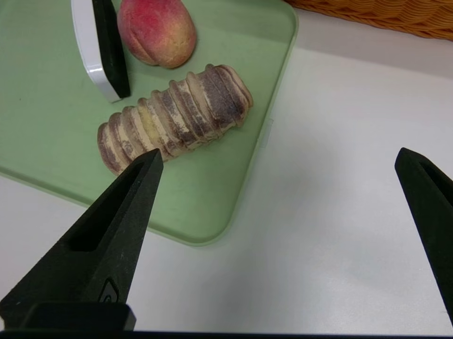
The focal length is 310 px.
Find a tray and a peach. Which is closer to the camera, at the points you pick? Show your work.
Tray: at (29, 108), depth ≈ 34.8 cm
Peach: at (155, 25), depth ≈ 27.5 cm
Compare the depths: 27.5 < 34.8
Answer: peach
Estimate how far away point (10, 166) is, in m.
0.335
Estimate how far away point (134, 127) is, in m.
0.275
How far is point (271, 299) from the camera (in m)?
0.268
